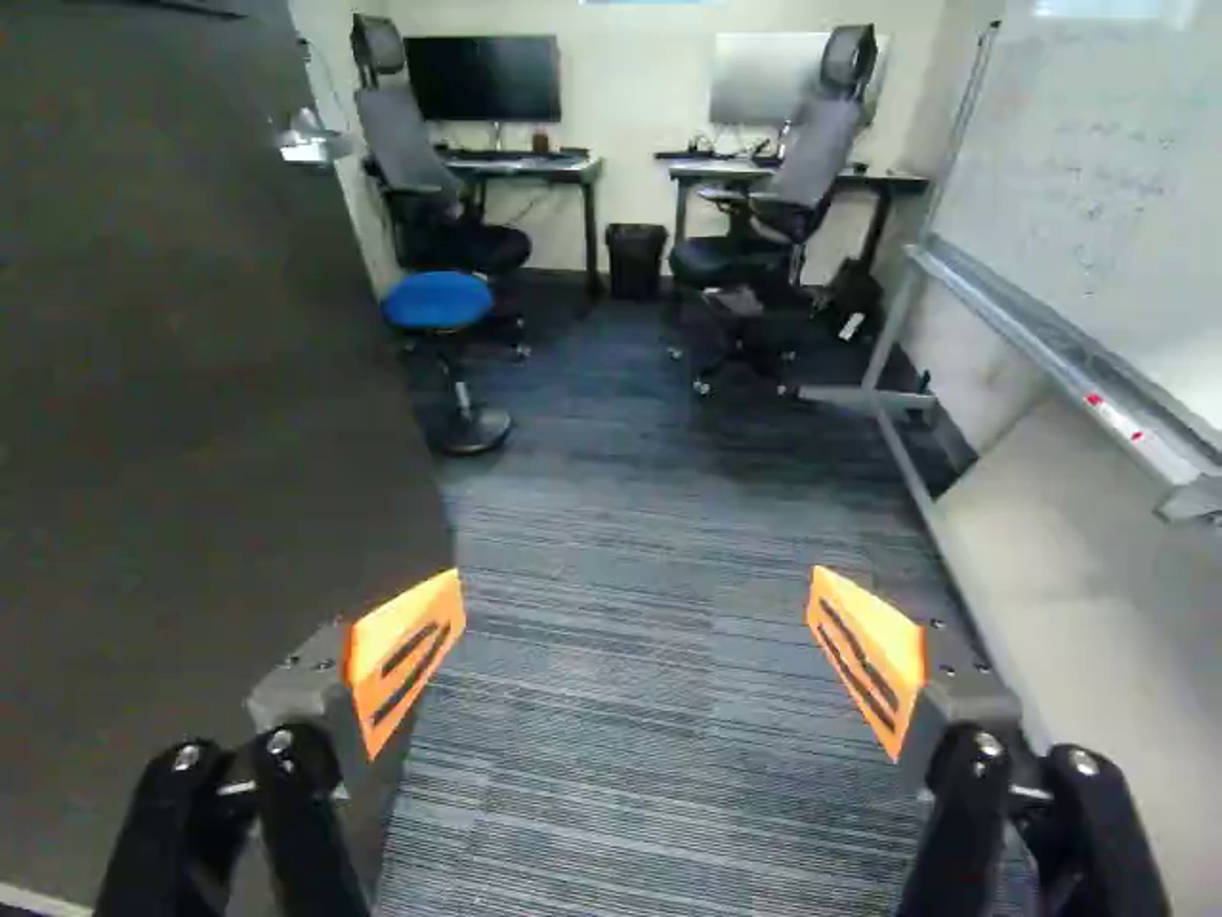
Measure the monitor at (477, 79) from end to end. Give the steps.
True size ≈ 78.5 cm
Opposite edges: (411, 79), (558, 79)
Size in pixels = 558 − 411 = 147 px
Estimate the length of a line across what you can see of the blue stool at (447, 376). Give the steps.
True size ≈ 59.2 cm
Opposite edges: (432, 273), (460, 454)
Size in pixels = √((460 − 432)² + (454 − 273)²) = 183 px
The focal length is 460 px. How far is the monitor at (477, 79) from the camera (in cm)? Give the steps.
Distance = focal length × true size / size in pixels = 460 × 78.5 / 147 = 245.6 cm
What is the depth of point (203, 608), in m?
0.456
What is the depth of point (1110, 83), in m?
0.801
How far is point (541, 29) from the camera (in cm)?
233.5
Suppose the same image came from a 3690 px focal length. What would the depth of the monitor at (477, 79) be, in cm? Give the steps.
Distance = focal length × true size / size in pixels = 3690 × 78.5 / 147 = 1970.5 cm
